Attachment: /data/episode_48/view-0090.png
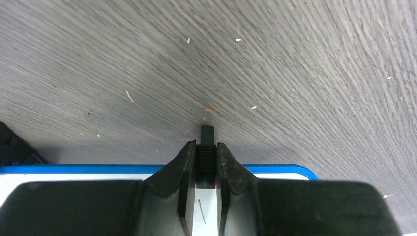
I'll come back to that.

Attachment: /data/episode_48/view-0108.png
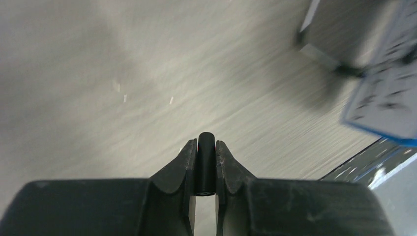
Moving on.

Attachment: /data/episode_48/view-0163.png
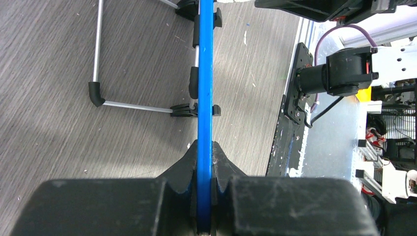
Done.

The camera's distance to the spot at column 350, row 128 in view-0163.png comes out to 75.0 cm.
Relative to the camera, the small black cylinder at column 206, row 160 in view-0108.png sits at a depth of 12.6 cm.
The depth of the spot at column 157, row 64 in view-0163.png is 27.7 cm.
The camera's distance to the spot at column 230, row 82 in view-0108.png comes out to 28.8 cm.
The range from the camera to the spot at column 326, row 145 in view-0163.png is 60.3 cm.
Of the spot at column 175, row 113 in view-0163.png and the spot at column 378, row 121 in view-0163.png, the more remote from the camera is the spot at column 378, row 121 in view-0163.png.
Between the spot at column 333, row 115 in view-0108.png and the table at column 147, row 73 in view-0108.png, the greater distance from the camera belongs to the spot at column 333, row 115 in view-0108.png.
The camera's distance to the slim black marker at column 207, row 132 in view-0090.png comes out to 14.4 cm.
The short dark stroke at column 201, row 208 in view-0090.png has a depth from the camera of 14.8 cm.
